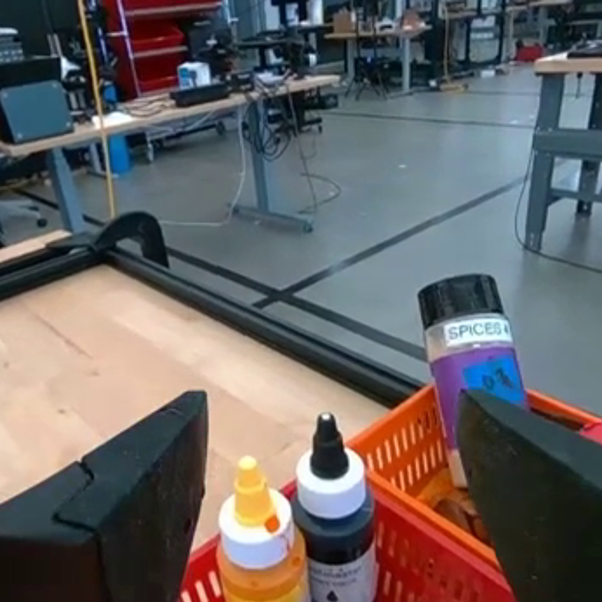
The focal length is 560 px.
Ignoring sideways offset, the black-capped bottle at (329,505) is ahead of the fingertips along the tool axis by 3.1 inches.
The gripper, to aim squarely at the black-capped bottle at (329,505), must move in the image down.
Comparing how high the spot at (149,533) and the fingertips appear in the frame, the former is lower.
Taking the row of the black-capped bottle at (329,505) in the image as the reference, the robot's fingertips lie above it.
